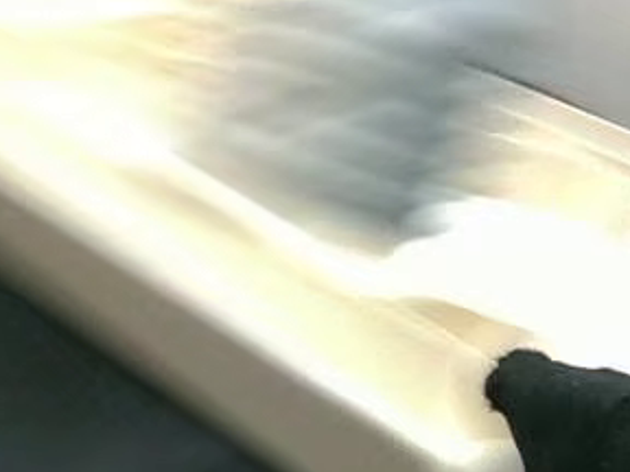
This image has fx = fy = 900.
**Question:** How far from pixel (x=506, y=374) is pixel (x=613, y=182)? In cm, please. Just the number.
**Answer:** 39.7

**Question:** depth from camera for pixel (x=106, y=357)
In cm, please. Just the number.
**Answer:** 30.0

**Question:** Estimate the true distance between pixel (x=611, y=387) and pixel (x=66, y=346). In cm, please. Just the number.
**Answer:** 23.6

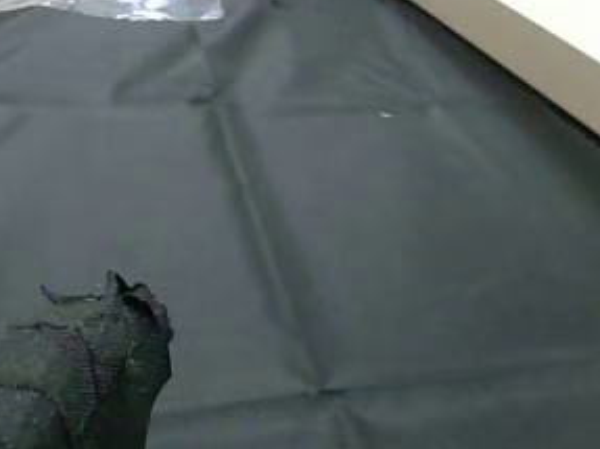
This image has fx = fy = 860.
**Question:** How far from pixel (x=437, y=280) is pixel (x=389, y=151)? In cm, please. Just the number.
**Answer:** 10.3

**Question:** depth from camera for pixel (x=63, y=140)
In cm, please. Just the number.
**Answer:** 38.2

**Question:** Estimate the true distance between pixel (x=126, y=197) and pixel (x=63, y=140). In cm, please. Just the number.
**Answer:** 5.3

